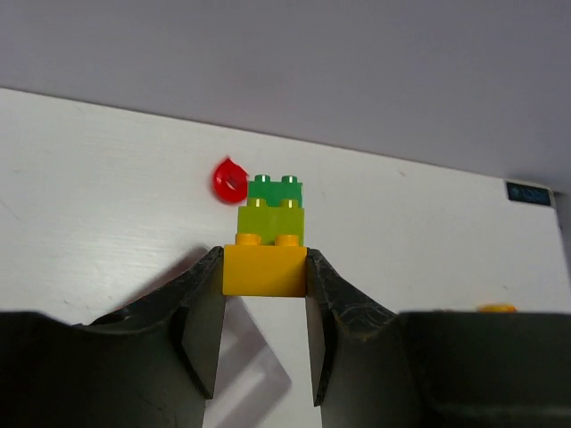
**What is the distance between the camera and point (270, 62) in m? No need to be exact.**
0.31m

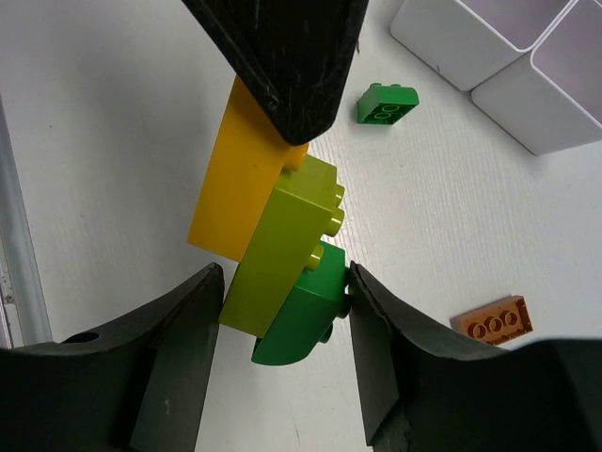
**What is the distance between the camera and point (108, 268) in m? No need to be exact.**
0.27m

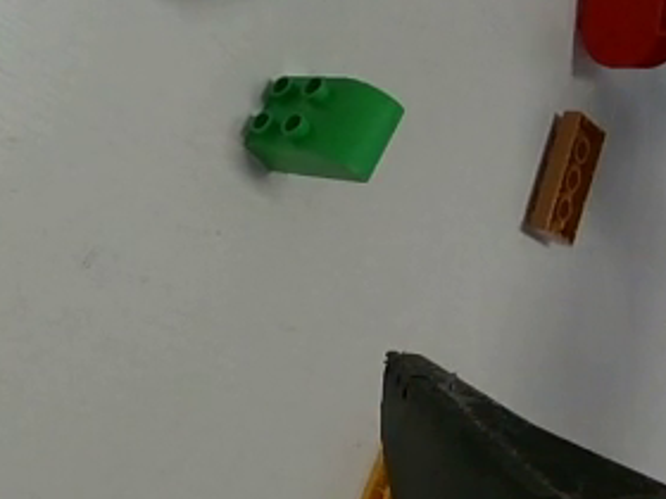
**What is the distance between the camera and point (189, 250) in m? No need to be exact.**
0.34m

